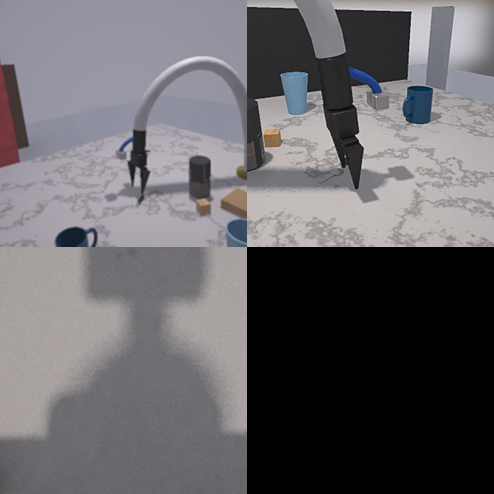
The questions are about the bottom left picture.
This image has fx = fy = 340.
**I want to know how far the spot at (x=218, y=247) is from the camera. Report lengths in mm.**
about 127 mm

**Tell me the distance from the viewpoint to the spot at (x=8, y=248). Report lengths in mm.**
about 131 mm

**If I'm looking through this camera, how far away is the spot at (x=134, y=319) in mm?**
about 128 mm

**How far does the camera sit from the spot at (x=80, y=379) in mm?**
about 129 mm

**Would the spot at (x=0, y=455) be more than 270 mm from the camera in this shot?**
no

**Estimate, in the real 3D scene, the distance from the spot at (x=202, y=310) to the spot at (x=69, y=318). Report lengths in mm.**
about 51 mm

**How far does the spot at (x=69, y=318) lie from the point of view of this shot in mm?**
about 129 mm

**What distance separates the spot at (x=0, y=455) from the spot at (x=134, y=319) in mm?**
about 73 mm

